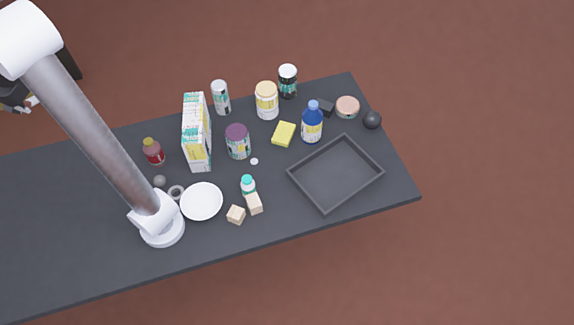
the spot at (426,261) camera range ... 2.0 m.
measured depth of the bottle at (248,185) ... 1.2 m.
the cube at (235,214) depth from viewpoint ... 1.2 m.
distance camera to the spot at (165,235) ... 1.1 m.
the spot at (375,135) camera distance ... 1.4 m.
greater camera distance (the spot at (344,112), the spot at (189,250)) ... The spot at (344,112).
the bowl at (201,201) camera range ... 1.2 m.
